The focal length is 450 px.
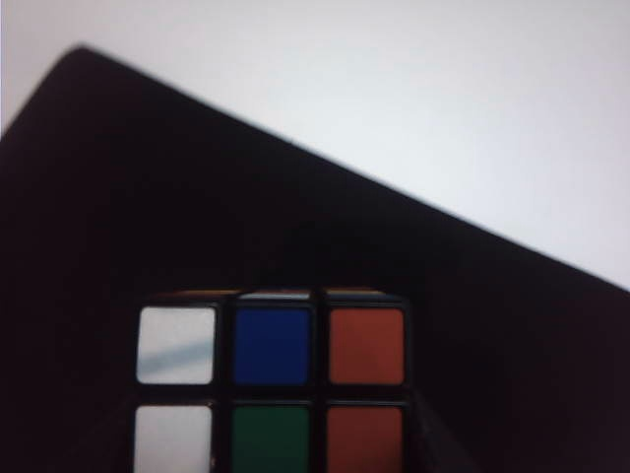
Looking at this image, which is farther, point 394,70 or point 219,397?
point 394,70

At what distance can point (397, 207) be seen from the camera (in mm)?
235

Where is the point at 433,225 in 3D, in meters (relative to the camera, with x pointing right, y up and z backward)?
(0.058, 0.005, -0.231)

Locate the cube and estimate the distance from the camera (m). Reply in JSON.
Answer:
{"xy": [271, 379], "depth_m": 0.089}

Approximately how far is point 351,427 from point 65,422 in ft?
0.619

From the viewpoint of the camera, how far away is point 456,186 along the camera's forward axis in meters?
0.238

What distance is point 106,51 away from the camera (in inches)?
10.73

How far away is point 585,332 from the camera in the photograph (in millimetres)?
214

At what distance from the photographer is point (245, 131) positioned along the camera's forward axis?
252 mm

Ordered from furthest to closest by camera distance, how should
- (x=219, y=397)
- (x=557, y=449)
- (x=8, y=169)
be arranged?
(x=8, y=169) → (x=557, y=449) → (x=219, y=397)

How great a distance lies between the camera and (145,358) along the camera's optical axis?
90 millimetres

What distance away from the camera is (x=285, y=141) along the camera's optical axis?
0.817 feet

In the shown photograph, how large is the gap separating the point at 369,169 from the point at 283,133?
0.174 feet

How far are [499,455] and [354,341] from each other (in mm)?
154

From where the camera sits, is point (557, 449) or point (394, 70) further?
point (394, 70)

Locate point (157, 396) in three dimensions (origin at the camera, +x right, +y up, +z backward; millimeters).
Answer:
(-32, -32, -88)

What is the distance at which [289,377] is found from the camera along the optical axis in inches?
3.50

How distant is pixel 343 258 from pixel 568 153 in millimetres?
133
